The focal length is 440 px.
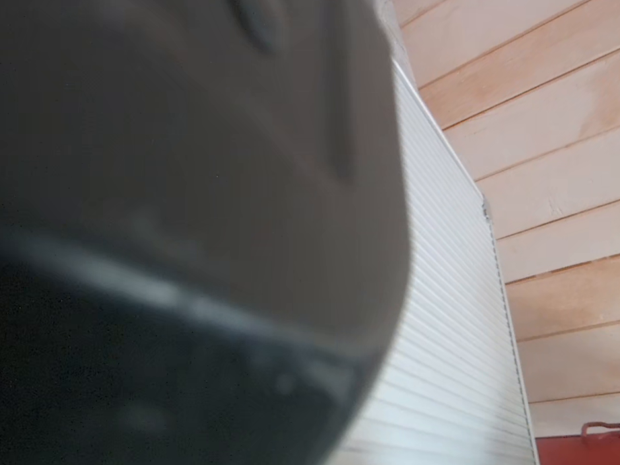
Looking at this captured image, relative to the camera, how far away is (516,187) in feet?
1.652

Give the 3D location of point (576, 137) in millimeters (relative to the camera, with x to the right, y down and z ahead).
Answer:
(275, -91, 474)

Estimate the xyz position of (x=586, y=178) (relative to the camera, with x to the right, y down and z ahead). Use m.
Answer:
(0.287, -0.050, 0.473)

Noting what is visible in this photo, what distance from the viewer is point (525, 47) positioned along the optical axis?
0.487 metres

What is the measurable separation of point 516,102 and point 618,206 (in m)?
0.145

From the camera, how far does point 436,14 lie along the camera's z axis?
524mm

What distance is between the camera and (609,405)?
0.480 m

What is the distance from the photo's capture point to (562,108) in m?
0.477

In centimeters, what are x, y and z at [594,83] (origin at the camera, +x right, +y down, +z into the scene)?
(28.5, -13.8, 46.2)

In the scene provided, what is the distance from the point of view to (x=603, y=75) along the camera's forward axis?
0.458 meters

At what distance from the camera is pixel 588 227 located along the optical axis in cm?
47.6

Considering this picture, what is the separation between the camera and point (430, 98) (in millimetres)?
536

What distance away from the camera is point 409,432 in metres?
0.111
